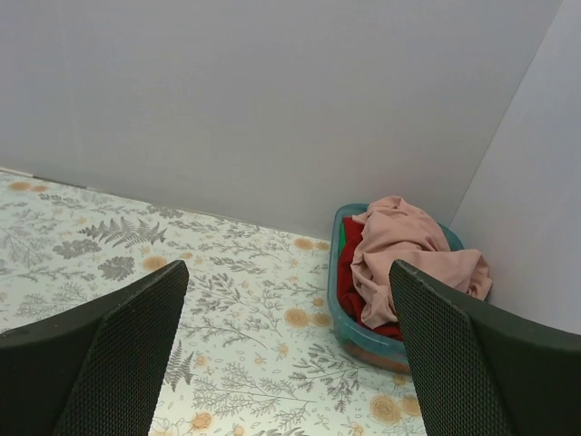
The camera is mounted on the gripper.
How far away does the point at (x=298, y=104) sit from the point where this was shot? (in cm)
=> 66.5 centimetres.
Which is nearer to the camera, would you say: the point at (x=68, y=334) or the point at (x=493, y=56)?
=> The point at (x=68, y=334).
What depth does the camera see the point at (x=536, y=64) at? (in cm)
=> 57.2 centimetres.
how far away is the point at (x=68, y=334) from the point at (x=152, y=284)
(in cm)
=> 4.1 centimetres.
